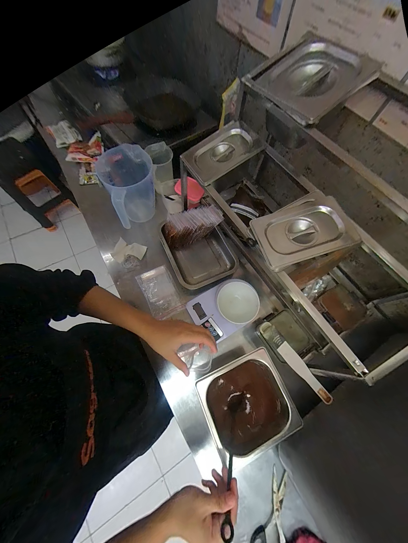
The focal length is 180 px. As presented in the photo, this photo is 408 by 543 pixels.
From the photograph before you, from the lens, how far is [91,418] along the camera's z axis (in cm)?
23.0

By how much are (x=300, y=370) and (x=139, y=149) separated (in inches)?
29.01

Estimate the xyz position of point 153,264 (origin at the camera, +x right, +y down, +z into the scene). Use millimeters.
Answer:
(-162, -22, 570)

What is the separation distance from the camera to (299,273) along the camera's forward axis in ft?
1.549

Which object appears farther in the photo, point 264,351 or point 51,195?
point 51,195

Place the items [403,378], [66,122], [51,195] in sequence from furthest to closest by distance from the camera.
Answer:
[51,195] > [66,122] > [403,378]

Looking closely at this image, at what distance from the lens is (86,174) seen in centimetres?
66.9

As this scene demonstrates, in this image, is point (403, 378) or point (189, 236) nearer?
point (403, 378)

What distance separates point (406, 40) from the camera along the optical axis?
0.303 m

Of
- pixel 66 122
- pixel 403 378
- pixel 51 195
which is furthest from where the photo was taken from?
pixel 51 195

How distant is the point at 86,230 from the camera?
1.658 meters

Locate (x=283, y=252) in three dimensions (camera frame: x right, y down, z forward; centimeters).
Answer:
(15.2, -3.5, 34.1)

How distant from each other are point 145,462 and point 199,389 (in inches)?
40.28

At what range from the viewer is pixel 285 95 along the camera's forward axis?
0.363 m

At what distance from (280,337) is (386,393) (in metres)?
0.215

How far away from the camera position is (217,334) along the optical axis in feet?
1.594

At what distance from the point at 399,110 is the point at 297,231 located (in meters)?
0.302

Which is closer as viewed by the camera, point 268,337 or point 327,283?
point 268,337

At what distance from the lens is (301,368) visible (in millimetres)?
420

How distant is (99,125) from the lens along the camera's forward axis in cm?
61.8

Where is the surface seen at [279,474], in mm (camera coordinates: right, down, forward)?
(167, 451, 397)

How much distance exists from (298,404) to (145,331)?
1.466 feet

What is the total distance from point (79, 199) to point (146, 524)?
876 millimetres
